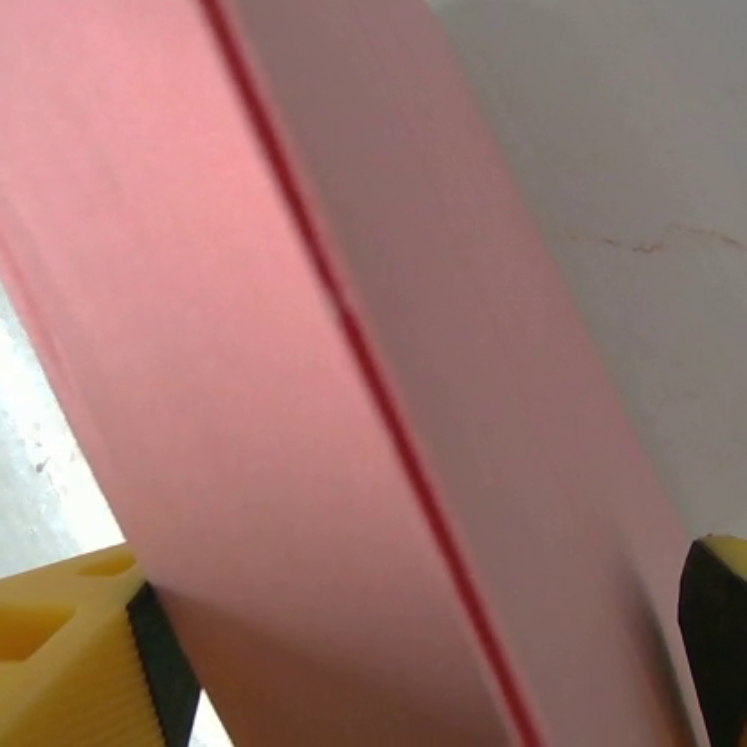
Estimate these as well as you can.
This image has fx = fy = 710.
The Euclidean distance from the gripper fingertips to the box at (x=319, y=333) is 1.9 in.
